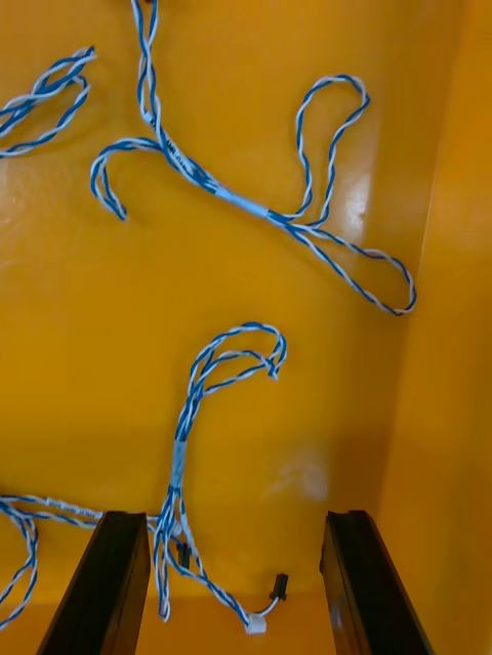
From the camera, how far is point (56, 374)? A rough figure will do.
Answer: About 15 cm from the camera.
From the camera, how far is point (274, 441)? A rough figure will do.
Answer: About 17 cm from the camera.
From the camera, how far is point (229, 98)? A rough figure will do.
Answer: About 14 cm from the camera.
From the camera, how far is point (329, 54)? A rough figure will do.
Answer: About 14 cm from the camera.
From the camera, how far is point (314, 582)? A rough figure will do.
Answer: About 19 cm from the camera.
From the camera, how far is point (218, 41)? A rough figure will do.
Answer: About 14 cm from the camera.
